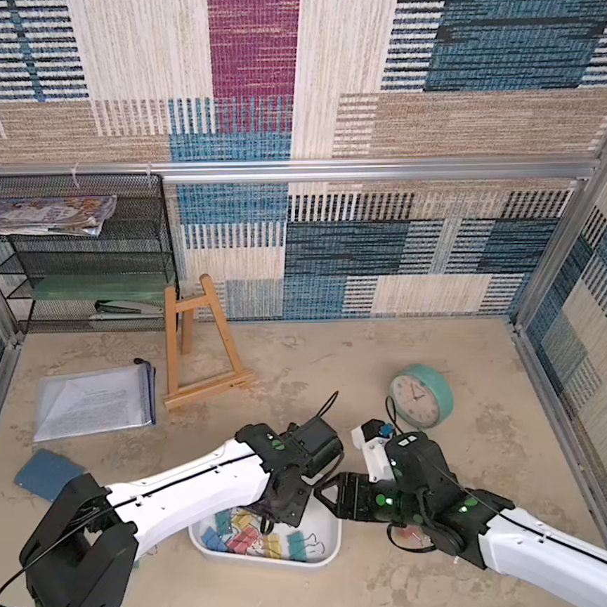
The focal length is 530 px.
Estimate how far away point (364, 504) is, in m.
0.75
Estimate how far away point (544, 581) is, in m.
0.54
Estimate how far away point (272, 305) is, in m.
1.24
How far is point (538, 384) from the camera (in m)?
1.16
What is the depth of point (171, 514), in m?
0.50
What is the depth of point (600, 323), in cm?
100.0
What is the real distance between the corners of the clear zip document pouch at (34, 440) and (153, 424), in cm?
23.2
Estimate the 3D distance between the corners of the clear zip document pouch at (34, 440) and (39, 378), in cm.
15.3
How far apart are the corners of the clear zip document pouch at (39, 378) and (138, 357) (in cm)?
21.0
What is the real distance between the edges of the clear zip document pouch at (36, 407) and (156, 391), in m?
0.25
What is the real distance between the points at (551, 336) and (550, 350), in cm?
3.1
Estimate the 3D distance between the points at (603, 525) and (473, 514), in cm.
51.0
